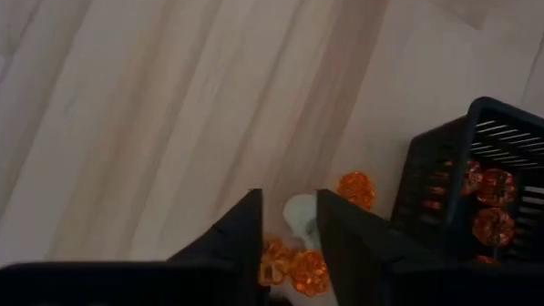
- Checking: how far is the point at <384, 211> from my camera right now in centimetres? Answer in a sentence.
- The camera is separated from the point at <384, 211> by 17.4 cm.
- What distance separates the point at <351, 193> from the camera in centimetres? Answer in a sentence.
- The point at <351, 193> has a depth from the camera of 16.5 cm.
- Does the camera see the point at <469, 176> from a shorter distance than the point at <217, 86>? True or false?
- false
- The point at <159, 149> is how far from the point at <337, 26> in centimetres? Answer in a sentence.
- From the point at <337, 26> to the point at <159, 149> it is 11.8 cm.
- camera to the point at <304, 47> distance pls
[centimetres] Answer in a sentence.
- As far as I can tell, the point at <304, 47> is 16.3 cm from the camera.
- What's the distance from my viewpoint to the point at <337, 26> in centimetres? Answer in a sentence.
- The point at <337, 26> appears at a camera distance of 16.7 cm.
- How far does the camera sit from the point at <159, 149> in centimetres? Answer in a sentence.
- The camera is separated from the point at <159, 149> by 14.8 cm.
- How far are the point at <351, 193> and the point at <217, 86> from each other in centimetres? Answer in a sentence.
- The point at <217, 86> lies at a distance from the point at <351, 193> of about 9.3 cm.
